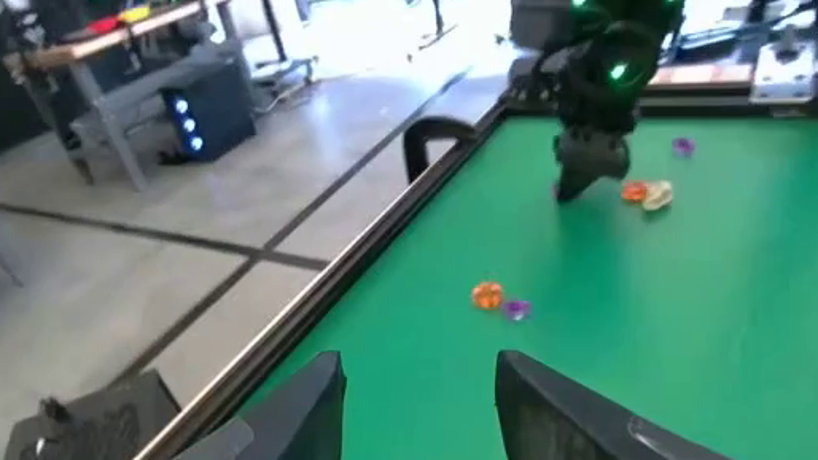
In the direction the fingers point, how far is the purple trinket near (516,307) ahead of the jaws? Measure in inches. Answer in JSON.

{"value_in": 10.9}

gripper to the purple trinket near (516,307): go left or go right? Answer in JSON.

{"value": "right"}

